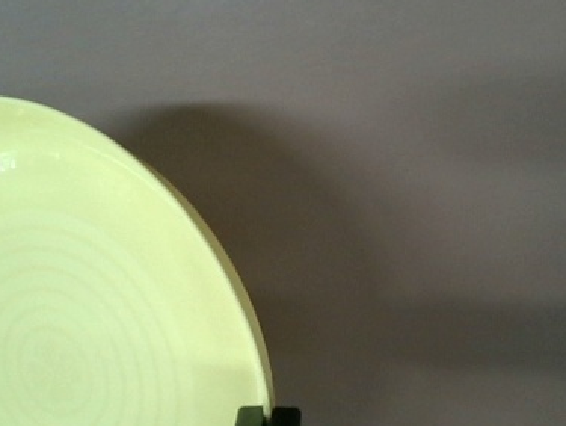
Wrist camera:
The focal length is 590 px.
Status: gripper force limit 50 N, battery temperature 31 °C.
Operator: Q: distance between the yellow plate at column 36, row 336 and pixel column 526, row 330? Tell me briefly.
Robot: approx 180 mm
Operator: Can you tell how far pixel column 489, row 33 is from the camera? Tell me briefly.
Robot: 200 mm from the camera.
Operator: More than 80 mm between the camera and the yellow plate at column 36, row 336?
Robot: yes
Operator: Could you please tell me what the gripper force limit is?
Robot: It is 50 N.
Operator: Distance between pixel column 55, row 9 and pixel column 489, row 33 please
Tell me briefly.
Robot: Roughly 171 mm in a straight line.
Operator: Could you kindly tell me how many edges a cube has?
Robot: Twelve edges.
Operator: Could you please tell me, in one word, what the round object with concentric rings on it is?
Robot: Plate
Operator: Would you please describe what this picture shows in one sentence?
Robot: Part of a pale yellow-green plate with concentric rings rests on a plain greyish surface, casting a dark shadow, with small dark gripper tips at the bottom edge.
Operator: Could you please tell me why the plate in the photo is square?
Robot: The plate isn't square; its visible edge is curved, as on a round plate.
